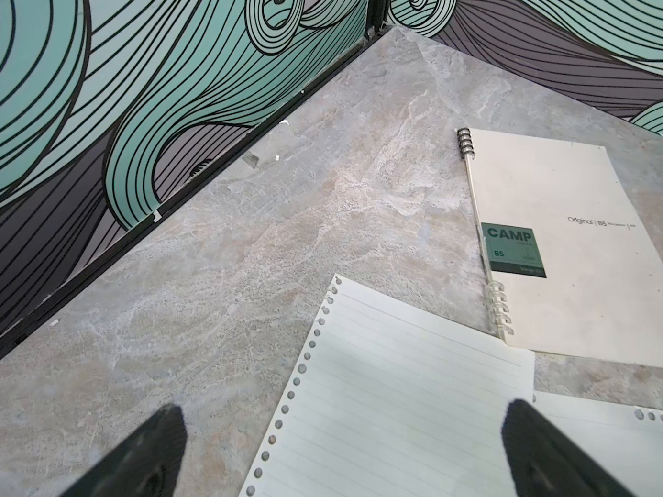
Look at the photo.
In a photo editor, should I drag the beige CAMP notebook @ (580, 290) left or right to bring it horizontally closer to the lined page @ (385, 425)? left
If your eyes travel down the frame, which of the lined page or the beige CAMP notebook is the final one they meet? the lined page
If the image gets a direction arrow showing which way the beige CAMP notebook must move to reach the gripper, does it point right or left? left
